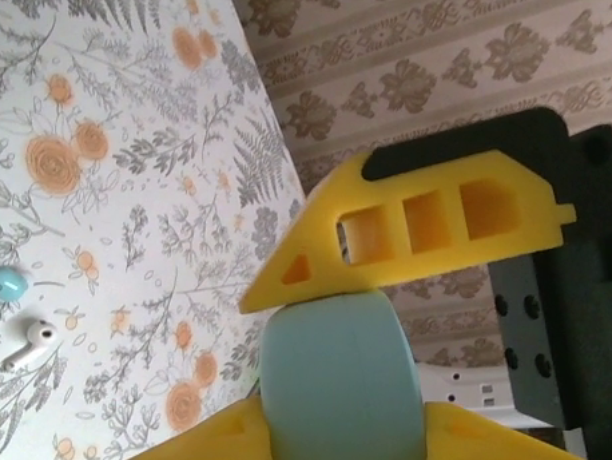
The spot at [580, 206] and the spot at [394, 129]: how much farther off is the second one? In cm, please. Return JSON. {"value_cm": 58.4}
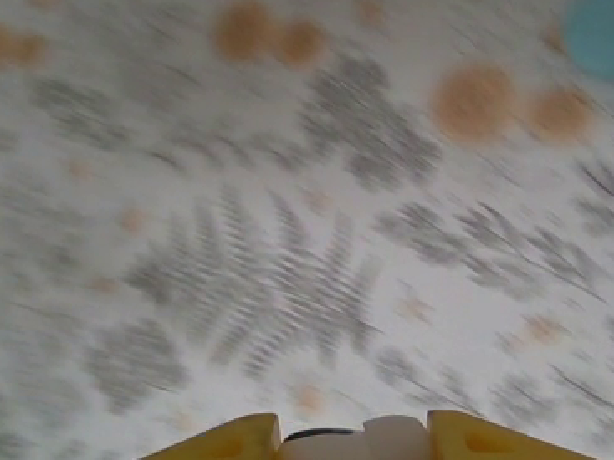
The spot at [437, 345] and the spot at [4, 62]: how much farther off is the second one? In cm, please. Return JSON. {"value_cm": 16.4}
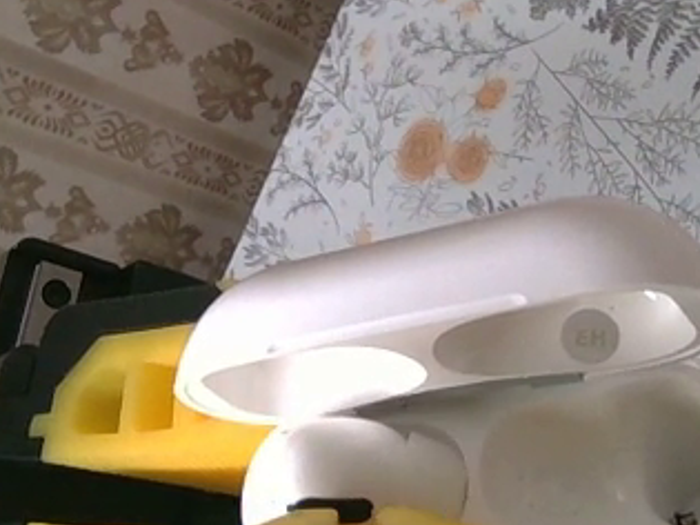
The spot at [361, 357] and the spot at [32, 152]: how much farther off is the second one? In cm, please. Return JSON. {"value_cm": 52.4}
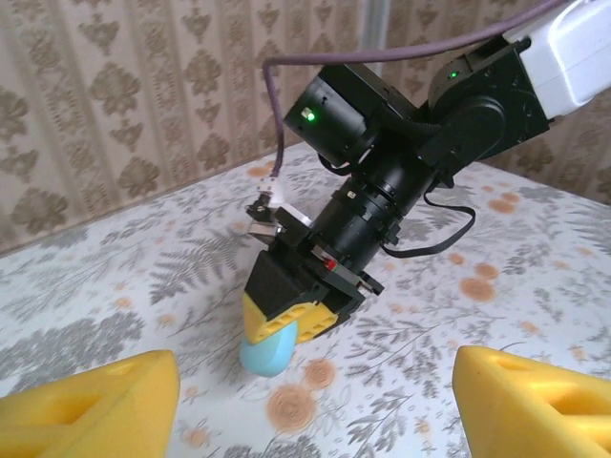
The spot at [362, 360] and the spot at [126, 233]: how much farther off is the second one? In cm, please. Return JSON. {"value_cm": 15.1}
